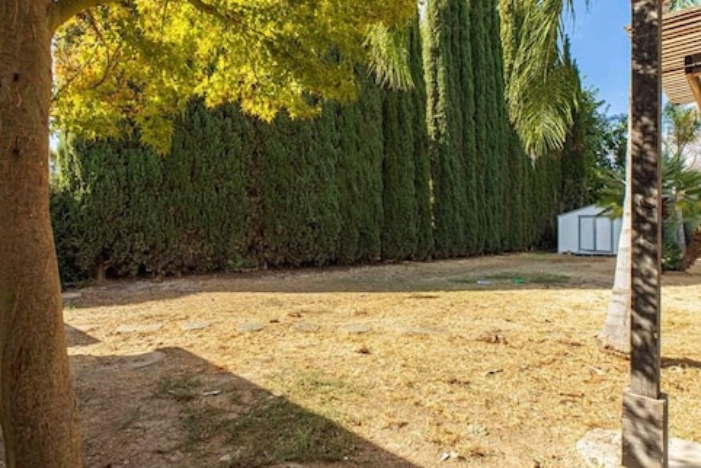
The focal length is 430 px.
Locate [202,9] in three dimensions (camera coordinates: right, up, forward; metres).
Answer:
(-0.86, 1.31, 2.41)

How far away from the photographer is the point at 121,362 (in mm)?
3814

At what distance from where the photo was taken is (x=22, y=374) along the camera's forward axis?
4.30 ft

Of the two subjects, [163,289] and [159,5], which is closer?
[159,5]

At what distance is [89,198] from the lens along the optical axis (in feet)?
27.2

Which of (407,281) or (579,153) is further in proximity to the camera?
(579,153)

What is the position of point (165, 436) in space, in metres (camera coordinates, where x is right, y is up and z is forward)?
(-1.12, -1.22, 2.55)

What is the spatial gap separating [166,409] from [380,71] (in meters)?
3.80

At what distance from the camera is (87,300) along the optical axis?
6.78m

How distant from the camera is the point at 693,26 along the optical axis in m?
2.99

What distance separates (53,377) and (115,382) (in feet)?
7.52

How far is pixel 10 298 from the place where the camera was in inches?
50.6

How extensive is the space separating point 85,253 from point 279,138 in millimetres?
5098

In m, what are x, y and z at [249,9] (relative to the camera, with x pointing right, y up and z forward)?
(-0.65, 1.44, 2.67)

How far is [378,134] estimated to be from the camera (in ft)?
42.8

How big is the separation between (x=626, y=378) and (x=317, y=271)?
8066 mm

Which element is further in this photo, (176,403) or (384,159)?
(384,159)

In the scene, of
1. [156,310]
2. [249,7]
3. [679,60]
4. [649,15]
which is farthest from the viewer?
[156,310]

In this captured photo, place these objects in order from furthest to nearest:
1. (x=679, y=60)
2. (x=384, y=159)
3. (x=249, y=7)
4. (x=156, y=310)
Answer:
(x=384, y=159) > (x=156, y=310) > (x=679, y=60) > (x=249, y=7)

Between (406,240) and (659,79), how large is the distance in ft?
38.4

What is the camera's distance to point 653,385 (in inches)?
82.2

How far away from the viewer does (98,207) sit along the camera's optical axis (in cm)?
837

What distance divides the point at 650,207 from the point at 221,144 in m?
9.02
